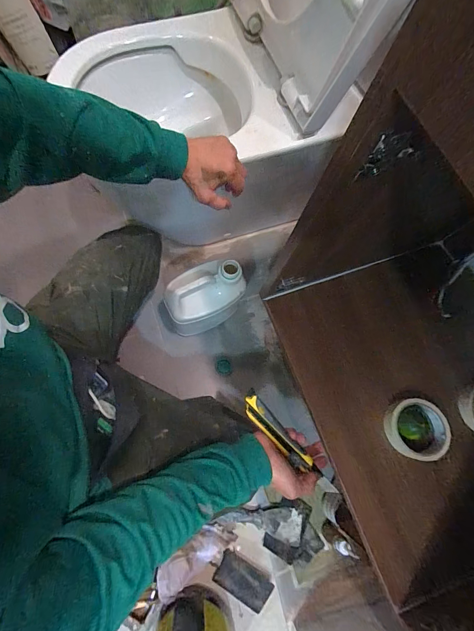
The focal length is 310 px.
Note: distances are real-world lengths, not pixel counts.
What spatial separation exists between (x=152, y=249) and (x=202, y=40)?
0.44 metres

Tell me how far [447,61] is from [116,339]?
1.922ft

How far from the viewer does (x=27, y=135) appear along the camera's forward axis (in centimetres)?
30.2

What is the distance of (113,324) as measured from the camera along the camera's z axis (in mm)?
591

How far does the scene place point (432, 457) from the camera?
55.8 centimetres

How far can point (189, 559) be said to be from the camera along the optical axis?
2.187 feet

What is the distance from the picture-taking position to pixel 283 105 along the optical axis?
567 mm

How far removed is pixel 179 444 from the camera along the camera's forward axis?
0.56 meters

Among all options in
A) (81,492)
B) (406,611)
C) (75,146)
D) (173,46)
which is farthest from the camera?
(173,46)

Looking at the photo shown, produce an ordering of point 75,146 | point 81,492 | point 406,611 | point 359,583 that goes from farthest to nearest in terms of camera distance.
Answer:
point 359,583, point 406,611, point 81,492, point 75,146

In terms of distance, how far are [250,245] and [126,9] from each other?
857 mm

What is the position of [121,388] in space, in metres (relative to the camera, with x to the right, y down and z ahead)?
(-0.205, 0.124, 0.527)

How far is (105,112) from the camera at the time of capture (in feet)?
1.15

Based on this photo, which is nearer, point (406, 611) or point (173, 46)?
point (406, 611)

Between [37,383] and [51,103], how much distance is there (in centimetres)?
33.1

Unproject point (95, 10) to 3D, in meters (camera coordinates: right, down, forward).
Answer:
(-0.452, -0.966, 0.873)

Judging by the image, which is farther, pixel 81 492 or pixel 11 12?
pixel 11 12

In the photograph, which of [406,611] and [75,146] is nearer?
[75,146]

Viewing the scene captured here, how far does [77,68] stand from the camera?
57.8 centimetres

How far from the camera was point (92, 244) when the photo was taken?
0.62 metres

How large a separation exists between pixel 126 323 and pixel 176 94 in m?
0.54

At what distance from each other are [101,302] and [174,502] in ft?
1.21

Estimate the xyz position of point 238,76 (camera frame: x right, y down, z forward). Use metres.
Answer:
(-0.001, -0.528, 0.652)
